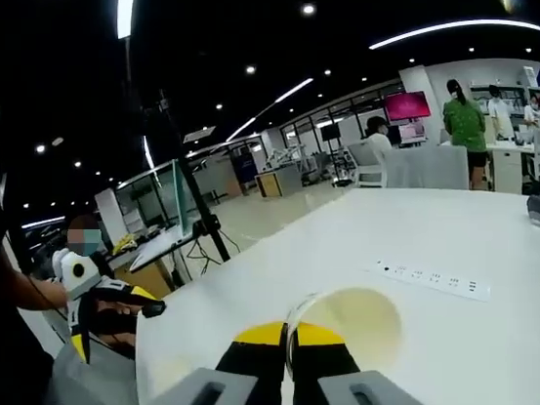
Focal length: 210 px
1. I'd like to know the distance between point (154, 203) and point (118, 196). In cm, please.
around 141.2 cm
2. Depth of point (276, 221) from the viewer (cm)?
around 363.1 cm
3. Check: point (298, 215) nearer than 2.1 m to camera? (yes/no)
no
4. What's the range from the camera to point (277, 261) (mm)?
around 597 mm
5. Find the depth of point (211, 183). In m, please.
around 6.189 m
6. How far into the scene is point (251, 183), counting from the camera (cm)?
around 635.4 cm
